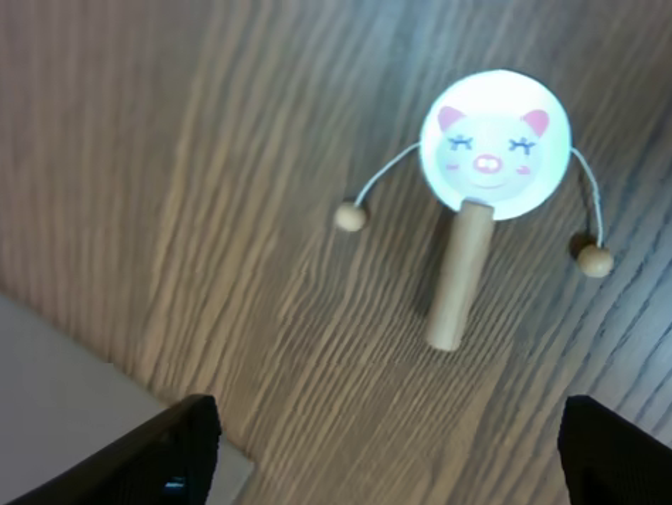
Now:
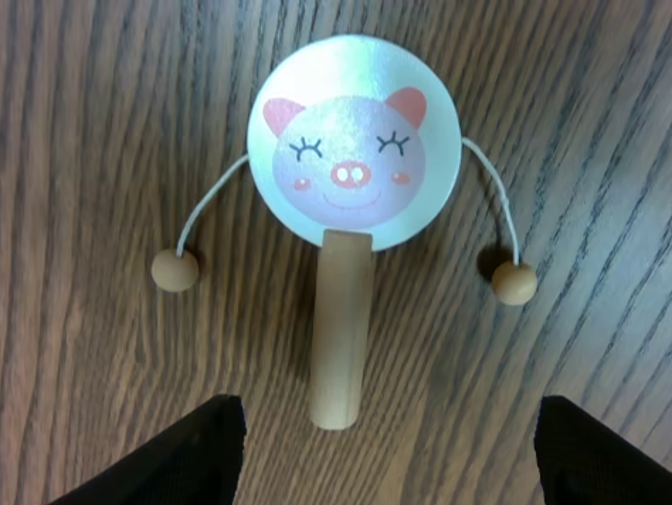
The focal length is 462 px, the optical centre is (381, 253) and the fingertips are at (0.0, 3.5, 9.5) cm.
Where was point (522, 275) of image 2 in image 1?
[603, 255]
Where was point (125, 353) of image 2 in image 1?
[298, 275]
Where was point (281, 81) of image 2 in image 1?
[451, 96]
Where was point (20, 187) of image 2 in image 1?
[261, 149]
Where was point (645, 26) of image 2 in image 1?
out of view
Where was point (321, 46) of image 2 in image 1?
[482, 75]
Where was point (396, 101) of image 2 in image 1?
[528, 118]
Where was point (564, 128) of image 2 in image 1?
[650, 151]
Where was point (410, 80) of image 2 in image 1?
[541, 104]
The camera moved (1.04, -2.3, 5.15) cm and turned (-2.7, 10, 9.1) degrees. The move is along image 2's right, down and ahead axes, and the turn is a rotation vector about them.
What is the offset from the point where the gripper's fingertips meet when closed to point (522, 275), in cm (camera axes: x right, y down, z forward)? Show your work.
Match in image 1: (603, 255)
Lens distortion: small
With the camera's turn undone = (603, 255) rotated by (2.7, -10, -9.1) degrees = (507, 207)
Parallax in y = 207 - 275 = -68 px
Pixels from centre = 207 - 253 = -46 px
Depth = (focal length · move down - pixels from centre · move ahead) / parallax = (462 · (-2.3) - (-46) · 5.15) / (-68) = (-1062.6 - (-236.9)) / (-68) = -825.7 / (-68) = 12.1 cm
Right of the camera = (x - centre x) · depth / focal length = (522 - 381) · 12.1 / 462 = 3.7 cm
Down from the camera = (y - centre y) · depth / focal length = (275 - 253) · 12.1 / 462 = 0.6 cm
Offset = (right, down, depth) - fingertips = (3.7, 0.6, 12.1) - (0.0, 3.5, 9.5) = (3.7, -2.9, 2.6) cm
Between the fingers? no
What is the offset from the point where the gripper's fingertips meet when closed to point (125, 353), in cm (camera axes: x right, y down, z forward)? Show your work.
Match in image 1: (298, 275)
Lens distortion: small
With the camera's turn undone = (298, 275) rotated by (2.7, -10, -9.1) degrees = (215, 274)
Parallax in x = 215 - 125 = 90 px
Pixels from centre = 215 - 381 = -166 px
Depth = (focal length · move right - pixels from centre · move ahead) / parallax = (462 · 1.04 - (-166) · 5.15) / 90 = (480.48 - (-854.9)) / 90 = 1335.38 / 90 = 14.8 cm
Right of the camera = (x - centre x) · depth / focal length = (125 - 381) · 14.8 / 462 = -8.2 cm
Down from the camera = (y - centre y) · depth / focal length = (353 - 253) · 14.8 / 462 = 3.2 cm
Offset = (right, down, depth) - fingertips = (-8.2, 3.2, 14.8) - (0.0, 3.5, 9.5) = (-8.2, -0.3, 5.3) cm
Between the fingers? no
